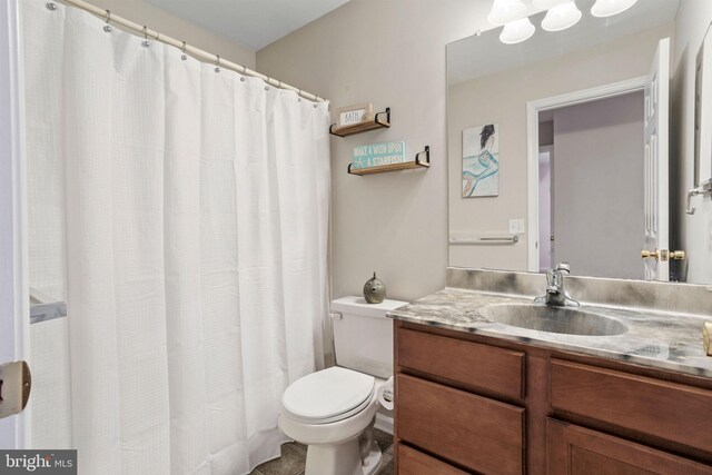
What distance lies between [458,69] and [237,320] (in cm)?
163

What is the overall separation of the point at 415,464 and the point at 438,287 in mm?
832

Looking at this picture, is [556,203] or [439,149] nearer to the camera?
[556,203]

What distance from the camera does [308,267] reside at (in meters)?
2.02

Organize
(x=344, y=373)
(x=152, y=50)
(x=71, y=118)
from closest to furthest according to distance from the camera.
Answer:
(x=71, y=118), (x=152, y=50), (x=344, y=373)

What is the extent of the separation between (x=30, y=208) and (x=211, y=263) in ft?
2.13

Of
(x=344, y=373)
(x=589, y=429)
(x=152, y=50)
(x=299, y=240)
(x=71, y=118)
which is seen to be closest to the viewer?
(x=589, y=429)

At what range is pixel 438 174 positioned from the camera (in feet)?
5.78

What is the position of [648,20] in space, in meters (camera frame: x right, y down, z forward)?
(1.09, -0.81, 1.28)

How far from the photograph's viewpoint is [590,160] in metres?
1.38

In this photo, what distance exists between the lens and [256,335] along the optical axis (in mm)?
1757

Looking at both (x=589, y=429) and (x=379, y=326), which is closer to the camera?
(x=589, y=429)

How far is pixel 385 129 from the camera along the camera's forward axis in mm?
1939

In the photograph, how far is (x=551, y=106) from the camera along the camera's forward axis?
1.46 meters

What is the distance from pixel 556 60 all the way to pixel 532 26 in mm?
198

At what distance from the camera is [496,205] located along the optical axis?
1.61 meters

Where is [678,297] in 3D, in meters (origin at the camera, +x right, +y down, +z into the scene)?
(1.13, 0.21, 1.20)

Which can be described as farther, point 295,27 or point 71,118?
point 295,27

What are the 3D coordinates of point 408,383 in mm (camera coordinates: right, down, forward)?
(182, 502, 1182)

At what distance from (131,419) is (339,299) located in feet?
3.55

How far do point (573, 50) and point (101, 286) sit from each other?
2.03m

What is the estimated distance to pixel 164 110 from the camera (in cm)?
140

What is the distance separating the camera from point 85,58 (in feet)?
3.90
